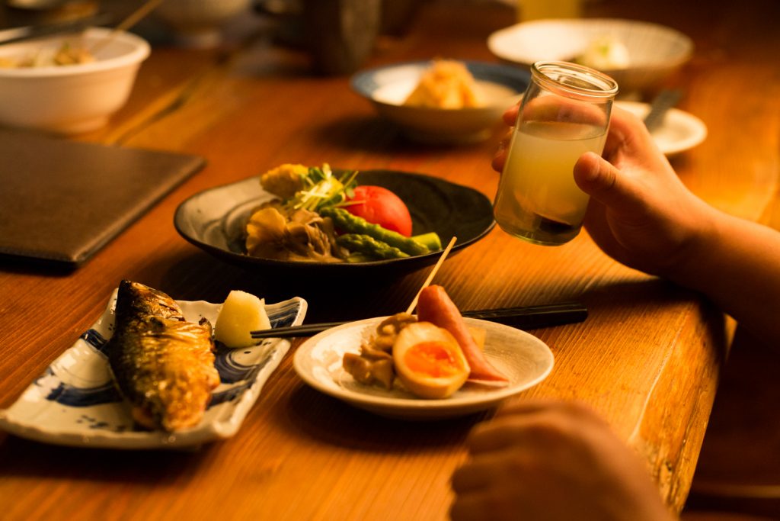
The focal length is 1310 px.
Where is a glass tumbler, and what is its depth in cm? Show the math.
Pixel: (552, 151)
Endpoints: (527, 239), (577, 65)
Size in pixels = √((577 − 527)² + (239 − 65)²) = 181 px
Actual size ≈ 11.3 cm
Distance = focal length × actual size / size in pixels = 1310 × 11.3 / 181 = 81.8 cm
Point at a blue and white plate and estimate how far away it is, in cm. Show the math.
Pixel: (435, 119)
Endpoints: (353, 89), (516, 101)
Size in pixels = √((516 − 353)² + (101 − 89)²) = 163 px
Actual size ≈ 14.8 cm
Distance = focal length × actual size / size in pixels = 1310 × 14.8 / 163 = 118.9 cm
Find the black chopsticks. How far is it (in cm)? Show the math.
Pixel: (499, 316)
Endpoints: (251, 332), (586, 312)
Size in pixels = √((586 − 251)² + (332 − 312)²) = 336 px
Actual size ≈ 20.4 cm
Distance = focal length × actual size / size in pixels = 1310 × 20.4 / 336 = 79.5 cm
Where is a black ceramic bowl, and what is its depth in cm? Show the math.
Pixel: (414, 189)
Endpoints: (177, 231), (491, 217)
Size in pixels = √((491 − 177)² + (231 − 217)²) = 314 px
Actual size ≈ 21.2 cm
Distance = focal length × actual size / size in pixels = 1310 × 21.2 / 314 = 88.4 cm
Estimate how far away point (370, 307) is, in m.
0.830
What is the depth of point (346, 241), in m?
0.826
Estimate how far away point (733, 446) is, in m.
1.040
